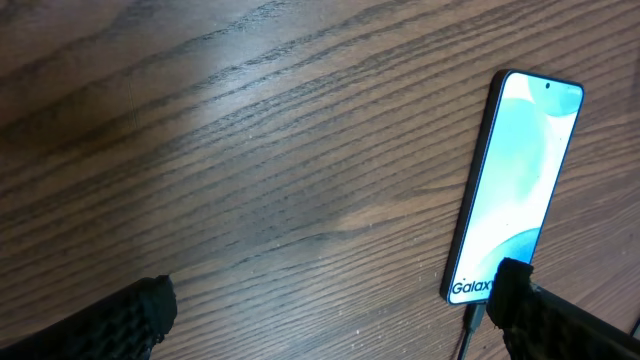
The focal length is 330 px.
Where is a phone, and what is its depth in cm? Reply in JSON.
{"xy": [534, 101], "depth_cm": 19.7}
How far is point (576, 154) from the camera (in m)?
0.241
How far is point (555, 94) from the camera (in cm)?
20.2
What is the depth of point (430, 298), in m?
0.225
